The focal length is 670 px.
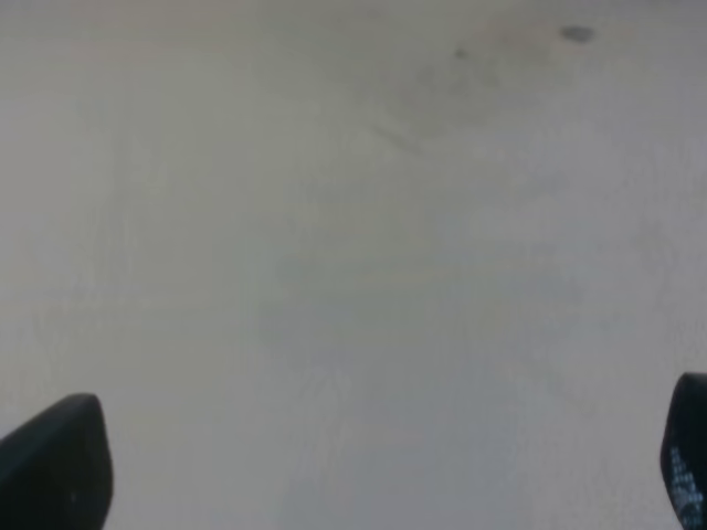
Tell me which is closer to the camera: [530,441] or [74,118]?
[530,441]

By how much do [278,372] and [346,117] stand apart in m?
0.197

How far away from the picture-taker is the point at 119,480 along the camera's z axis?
338 mm

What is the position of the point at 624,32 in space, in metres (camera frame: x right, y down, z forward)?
(0.211, -0.177, 0.525)

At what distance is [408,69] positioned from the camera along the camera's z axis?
1.650ft

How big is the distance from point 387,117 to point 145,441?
267 mm

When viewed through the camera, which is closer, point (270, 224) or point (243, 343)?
point (243, 343)

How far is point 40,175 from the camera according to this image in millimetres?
446

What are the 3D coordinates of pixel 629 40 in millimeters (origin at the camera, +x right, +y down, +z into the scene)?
(212, -169, 519)

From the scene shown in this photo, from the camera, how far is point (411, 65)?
0.504m

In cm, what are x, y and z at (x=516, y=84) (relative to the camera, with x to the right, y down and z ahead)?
(12.0, -12.9, 49.4)

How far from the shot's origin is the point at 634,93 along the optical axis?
489mm

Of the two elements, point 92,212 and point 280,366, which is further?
point 92,212

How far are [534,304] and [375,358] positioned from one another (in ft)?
0.328

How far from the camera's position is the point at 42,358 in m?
0.375

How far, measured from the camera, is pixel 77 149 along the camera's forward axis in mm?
458

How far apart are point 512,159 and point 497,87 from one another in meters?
0.069

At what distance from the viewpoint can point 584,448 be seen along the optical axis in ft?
1.144

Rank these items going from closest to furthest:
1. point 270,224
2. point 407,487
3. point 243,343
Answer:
point 407,487 → point 243,343 → point 270,224

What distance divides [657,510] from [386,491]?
13.3cm

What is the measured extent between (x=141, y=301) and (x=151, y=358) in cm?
3.8

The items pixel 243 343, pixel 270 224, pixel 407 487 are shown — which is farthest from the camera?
pixel 270 224

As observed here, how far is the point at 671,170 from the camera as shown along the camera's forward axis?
1.474 ft
